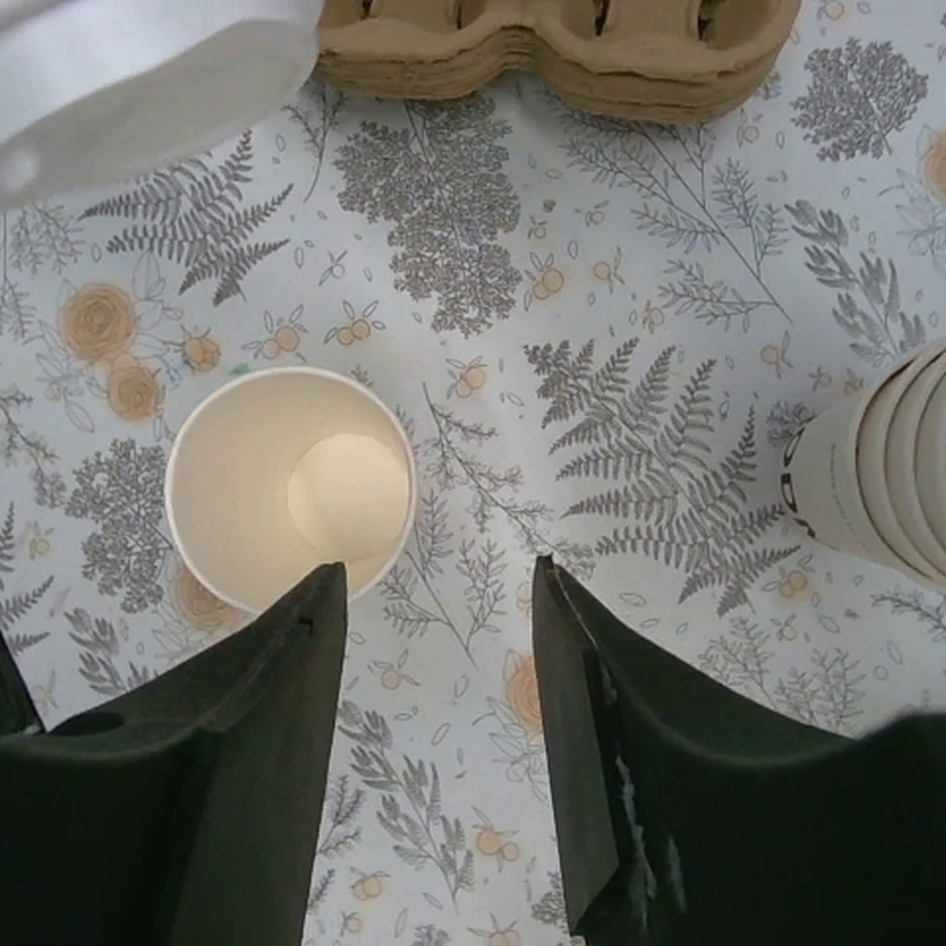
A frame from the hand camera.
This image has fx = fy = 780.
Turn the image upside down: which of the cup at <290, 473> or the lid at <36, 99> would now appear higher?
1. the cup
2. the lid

1

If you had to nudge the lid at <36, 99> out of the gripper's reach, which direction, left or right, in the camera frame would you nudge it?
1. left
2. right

1

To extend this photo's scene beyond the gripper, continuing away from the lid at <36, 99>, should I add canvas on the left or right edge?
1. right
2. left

1

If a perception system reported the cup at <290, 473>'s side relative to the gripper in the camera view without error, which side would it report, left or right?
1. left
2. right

1

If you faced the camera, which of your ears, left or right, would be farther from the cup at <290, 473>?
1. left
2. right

1

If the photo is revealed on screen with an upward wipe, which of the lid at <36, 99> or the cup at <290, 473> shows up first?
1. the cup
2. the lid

1

